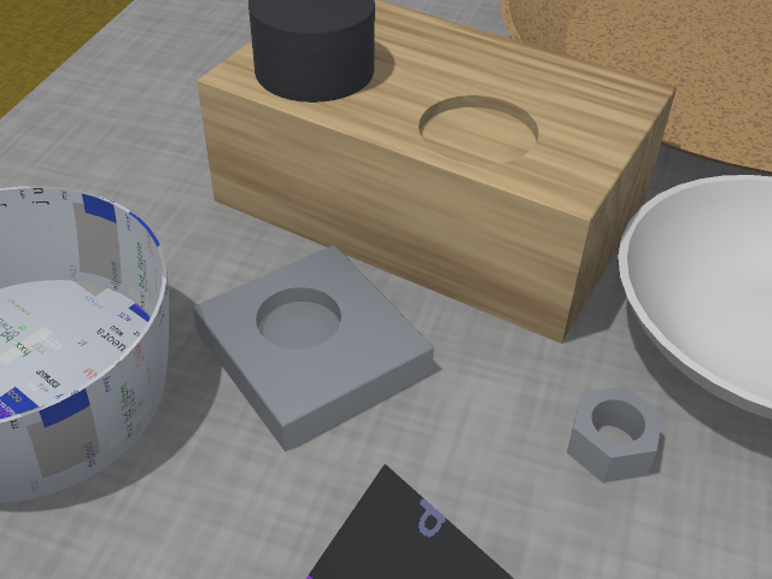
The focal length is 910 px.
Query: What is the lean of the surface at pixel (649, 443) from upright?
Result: 90°.
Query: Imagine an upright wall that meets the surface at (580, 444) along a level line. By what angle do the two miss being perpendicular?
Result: 90°.
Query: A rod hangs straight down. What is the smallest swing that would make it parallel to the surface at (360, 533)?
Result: 49°.
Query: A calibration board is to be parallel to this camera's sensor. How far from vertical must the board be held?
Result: 45°.
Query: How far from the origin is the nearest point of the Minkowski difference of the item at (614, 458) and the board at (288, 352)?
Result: 2 inches.
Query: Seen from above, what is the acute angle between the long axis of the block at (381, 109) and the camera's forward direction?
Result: 61°.
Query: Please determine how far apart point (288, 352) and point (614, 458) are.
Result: 4 inches.
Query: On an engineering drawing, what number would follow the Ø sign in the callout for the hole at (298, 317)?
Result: 1 inch.
